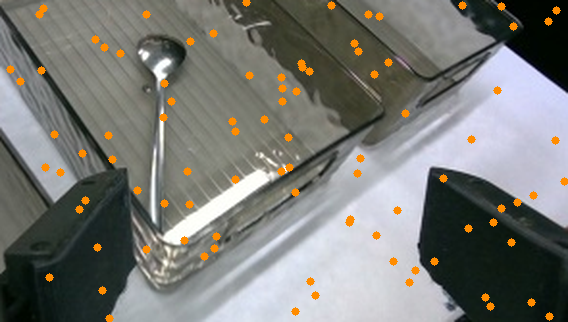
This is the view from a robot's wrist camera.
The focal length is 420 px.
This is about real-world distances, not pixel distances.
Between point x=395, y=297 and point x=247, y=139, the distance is 14.3 cm.
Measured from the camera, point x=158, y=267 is 19.1 cm away.
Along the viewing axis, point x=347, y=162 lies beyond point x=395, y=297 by 5.0 cm.
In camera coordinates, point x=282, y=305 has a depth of 24.3 cm.
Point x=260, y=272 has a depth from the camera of 24.9 cm.
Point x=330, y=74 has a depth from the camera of 26.6 cm.
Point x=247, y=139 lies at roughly 29.9 cm from the camera.
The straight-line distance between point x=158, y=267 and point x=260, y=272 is 7.5 cm.
